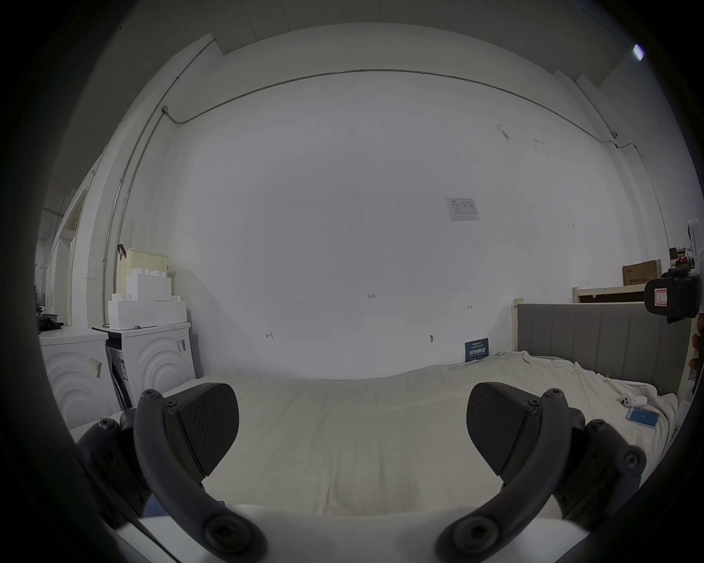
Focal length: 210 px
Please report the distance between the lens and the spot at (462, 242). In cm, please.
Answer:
119.3 cm
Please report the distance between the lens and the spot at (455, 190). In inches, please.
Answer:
48.1 in
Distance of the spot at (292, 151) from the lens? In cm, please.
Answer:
129.2 cm
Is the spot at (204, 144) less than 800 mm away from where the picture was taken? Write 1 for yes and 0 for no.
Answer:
0
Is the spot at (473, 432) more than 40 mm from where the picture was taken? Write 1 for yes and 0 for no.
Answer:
1
